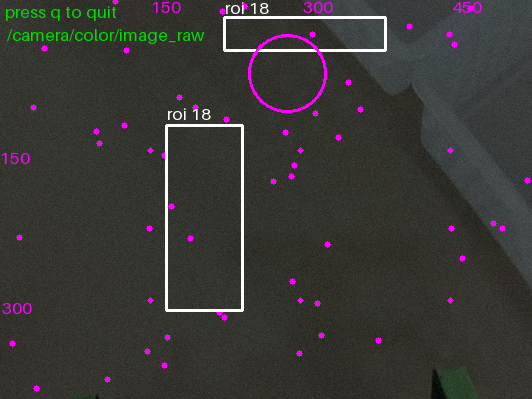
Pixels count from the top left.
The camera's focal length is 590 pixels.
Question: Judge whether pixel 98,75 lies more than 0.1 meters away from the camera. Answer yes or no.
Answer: Yes.

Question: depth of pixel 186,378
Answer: 0.254 meters.

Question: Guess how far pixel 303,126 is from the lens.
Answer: 0.267 meters.

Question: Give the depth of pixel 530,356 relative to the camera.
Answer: 0.239 meters.

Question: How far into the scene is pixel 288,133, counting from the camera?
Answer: 0.268 meters.

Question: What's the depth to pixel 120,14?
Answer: 0.288 meters.

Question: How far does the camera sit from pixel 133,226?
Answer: 0.269 meters.

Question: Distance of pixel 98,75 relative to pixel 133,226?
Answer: 0.081 meters.

